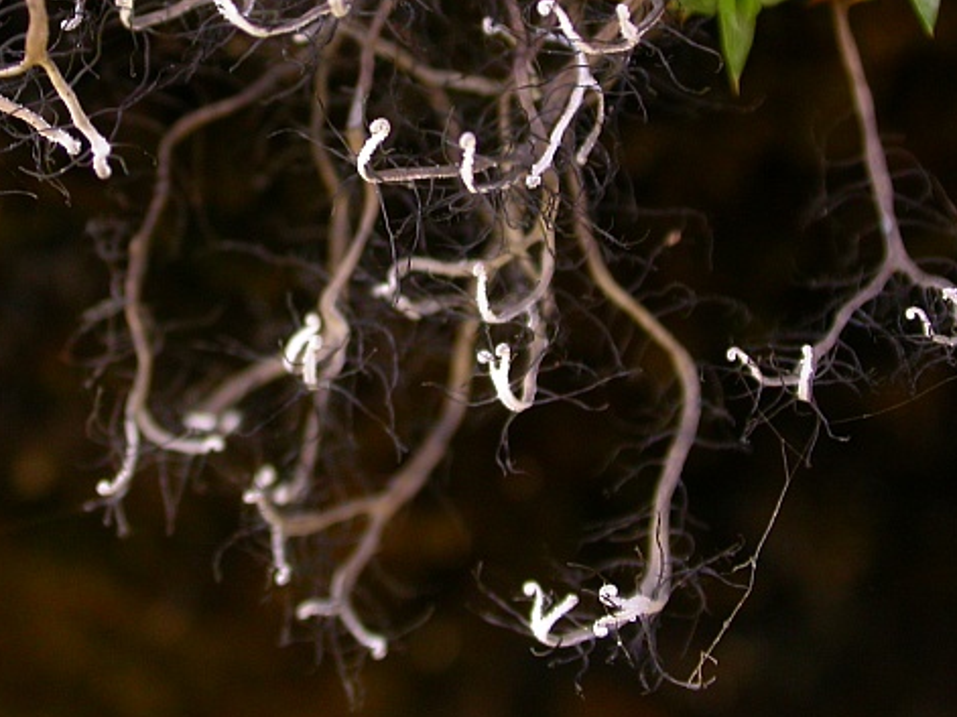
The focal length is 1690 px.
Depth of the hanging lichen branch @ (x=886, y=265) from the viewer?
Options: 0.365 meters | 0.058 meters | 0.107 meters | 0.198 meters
0.058 meters
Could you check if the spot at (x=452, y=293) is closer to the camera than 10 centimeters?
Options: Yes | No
Yes
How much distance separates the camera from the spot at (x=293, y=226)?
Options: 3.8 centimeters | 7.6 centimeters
7.6 centimeters
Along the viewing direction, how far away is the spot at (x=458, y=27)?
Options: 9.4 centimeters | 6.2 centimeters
6.2 centimeters
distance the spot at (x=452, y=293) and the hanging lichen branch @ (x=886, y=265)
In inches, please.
0.6 inches
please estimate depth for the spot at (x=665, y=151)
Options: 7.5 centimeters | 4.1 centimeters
7.5 centimeters
